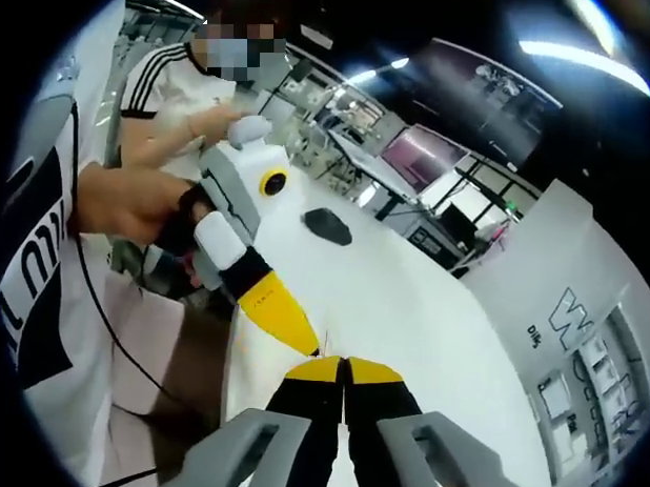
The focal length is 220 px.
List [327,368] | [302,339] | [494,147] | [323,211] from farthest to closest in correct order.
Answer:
[494,147] → [323,211] → [302,339] → [327,368]

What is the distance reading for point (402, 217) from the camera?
92.57 inches

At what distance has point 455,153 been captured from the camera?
0.56 meters

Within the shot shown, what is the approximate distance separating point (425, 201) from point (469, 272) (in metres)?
2.47

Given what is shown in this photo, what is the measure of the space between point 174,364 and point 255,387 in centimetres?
15.9

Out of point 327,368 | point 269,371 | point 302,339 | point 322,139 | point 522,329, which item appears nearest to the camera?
point 327,368

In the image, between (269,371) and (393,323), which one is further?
(393,323)

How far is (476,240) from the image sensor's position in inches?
91.04

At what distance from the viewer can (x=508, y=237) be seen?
2150 millimetres

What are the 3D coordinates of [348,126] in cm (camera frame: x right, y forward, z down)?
(48.1, 437.3, -257.1)

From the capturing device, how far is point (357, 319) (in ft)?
0.93

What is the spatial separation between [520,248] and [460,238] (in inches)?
34.61

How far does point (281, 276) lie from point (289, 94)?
17.498 ft

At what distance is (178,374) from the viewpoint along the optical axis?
0.20 m

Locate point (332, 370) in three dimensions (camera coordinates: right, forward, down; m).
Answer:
(0.003, 0.085, 0.055)

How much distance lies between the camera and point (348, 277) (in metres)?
0.35

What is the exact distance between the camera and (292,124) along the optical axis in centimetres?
406.4

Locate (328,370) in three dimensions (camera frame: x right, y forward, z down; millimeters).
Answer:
(1, 85, 55)

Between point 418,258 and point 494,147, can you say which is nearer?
point 494,147

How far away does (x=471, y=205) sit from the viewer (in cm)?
353.5

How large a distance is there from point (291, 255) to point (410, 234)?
85.83 inches

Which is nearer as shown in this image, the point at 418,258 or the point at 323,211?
the point at 323,211

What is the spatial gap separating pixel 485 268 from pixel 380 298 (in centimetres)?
277.7
